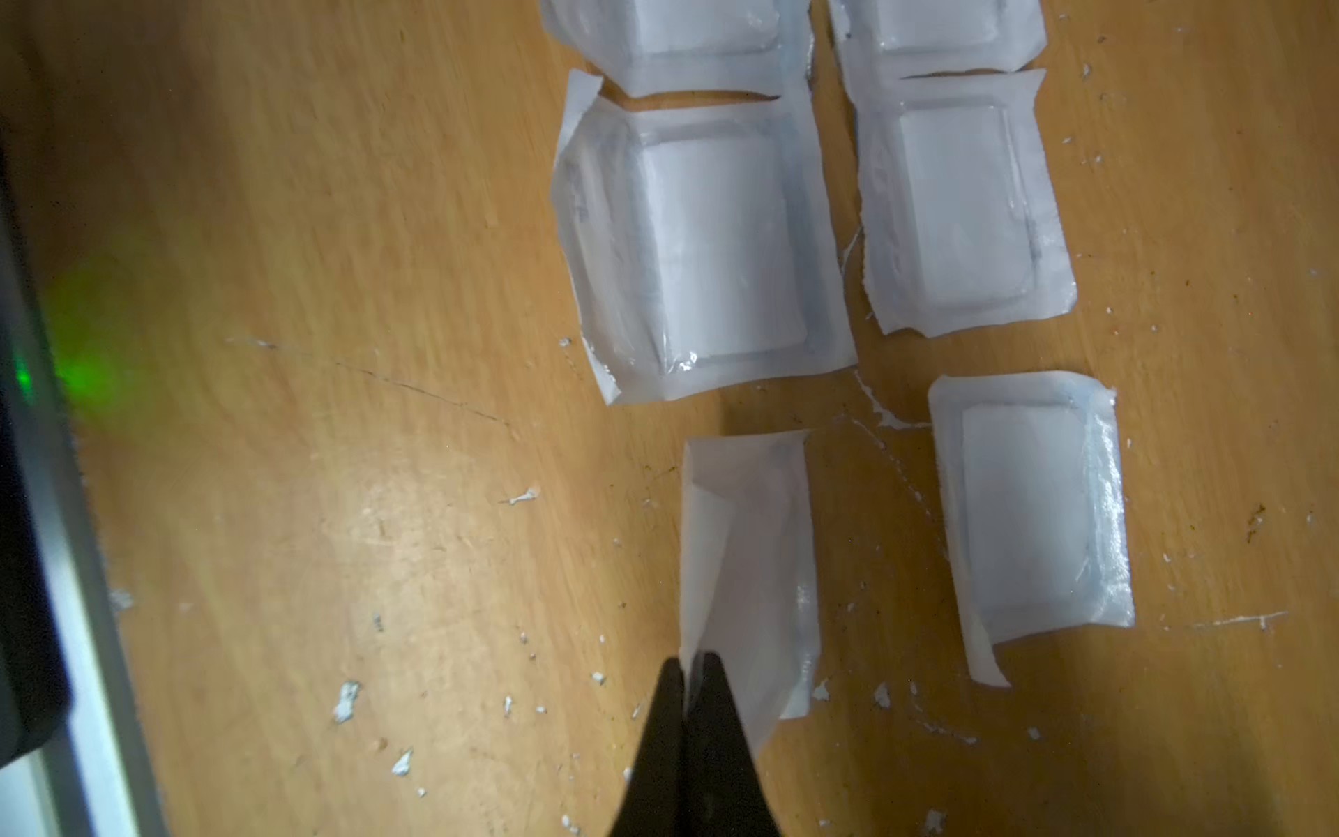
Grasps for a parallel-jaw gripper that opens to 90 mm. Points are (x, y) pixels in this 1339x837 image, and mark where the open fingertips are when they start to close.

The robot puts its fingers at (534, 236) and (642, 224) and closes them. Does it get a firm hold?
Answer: Yes

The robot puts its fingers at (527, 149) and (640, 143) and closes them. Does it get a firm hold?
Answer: Yes

